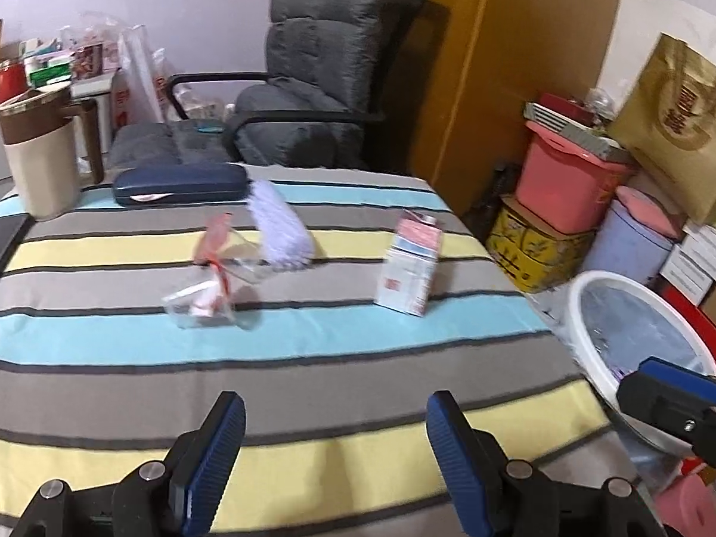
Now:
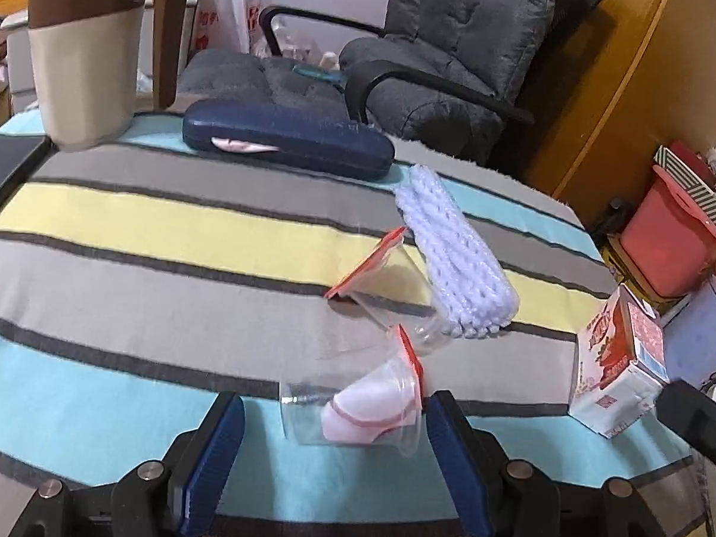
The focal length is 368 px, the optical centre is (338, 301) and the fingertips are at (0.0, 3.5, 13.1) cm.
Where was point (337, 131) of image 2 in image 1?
[206, 174]
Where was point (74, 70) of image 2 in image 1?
[40, 168]
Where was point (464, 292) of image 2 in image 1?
[279, 244]
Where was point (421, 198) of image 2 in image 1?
[259, 200]
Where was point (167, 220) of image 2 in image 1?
[111, 246]
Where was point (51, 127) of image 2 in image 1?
[30, 207]
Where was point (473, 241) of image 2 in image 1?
[287, 217]
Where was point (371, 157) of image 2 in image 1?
[230, 184]
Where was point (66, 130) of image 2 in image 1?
[40, 208]
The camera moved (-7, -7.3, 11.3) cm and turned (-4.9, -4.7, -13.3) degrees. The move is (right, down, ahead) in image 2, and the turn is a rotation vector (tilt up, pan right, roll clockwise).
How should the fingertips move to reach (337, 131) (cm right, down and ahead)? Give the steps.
Same point in image 1: (206, 174)
Lens distortion: too large to triangulate
Depth by eye ≈ 23.4 cm
Right of the camera ≈ -0.1 cm
Down from the camera ≈ -11.8 cm
Offset = (right, down, depth) - fingertips = (-0.1, -11.8, 23.4) - (0.0, 3.5, 13.1) = (-0.1, -15.3, 10.3) cm
Would the fingertips close on that exact spot? no
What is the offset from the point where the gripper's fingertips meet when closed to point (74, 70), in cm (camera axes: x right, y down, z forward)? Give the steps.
Same point in image 1: (40, 168)
Lens distortion: too large to triangulate
Depth by eye ≈ 14.6 cm
Right of the camera ≈ -16.2 cm
Down from the camera ≈ -14.2 cm
Offset = (right, down, depth) - fingertips = (-16.2, -14.2, 14.6) - (0.0, 3.5, 13.1) = (-16.2, -17.7, 1.5) cm
Would the fingertips close on that exact spot? no
